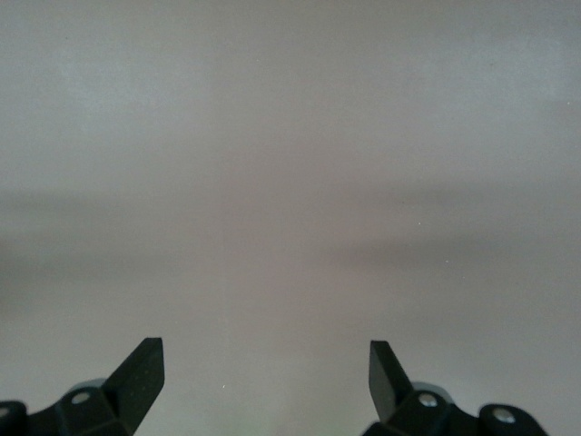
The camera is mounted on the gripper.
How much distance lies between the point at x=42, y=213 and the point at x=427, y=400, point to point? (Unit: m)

Around 0.587 meters

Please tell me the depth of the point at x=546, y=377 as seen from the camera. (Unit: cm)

Around 60.4 centimeters

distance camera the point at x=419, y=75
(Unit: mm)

Around 478 millimeters

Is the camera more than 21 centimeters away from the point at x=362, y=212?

Yes

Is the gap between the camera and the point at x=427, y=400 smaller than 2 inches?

No

